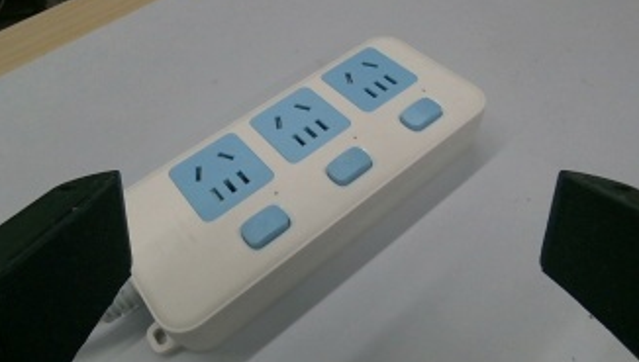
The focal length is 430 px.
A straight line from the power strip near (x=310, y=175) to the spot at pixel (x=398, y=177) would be 36 mm long.
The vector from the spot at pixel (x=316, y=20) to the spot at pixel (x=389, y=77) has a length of 100 mm.
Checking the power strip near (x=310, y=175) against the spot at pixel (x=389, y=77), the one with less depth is the power strip near (x=310, y=175).
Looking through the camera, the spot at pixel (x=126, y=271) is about 88 mm away.
